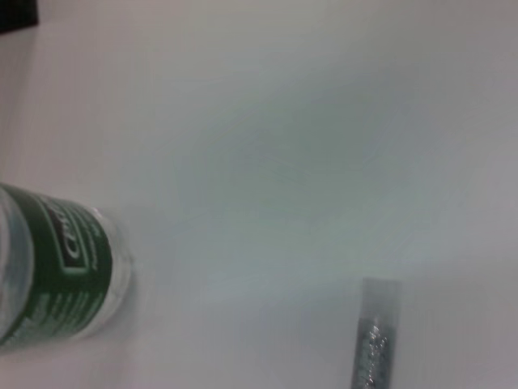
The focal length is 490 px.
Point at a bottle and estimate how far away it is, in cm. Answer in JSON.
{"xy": [57, 272], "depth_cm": 16.0}
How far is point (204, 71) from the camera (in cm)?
23.7
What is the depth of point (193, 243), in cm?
22.4
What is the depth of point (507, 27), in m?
0.22
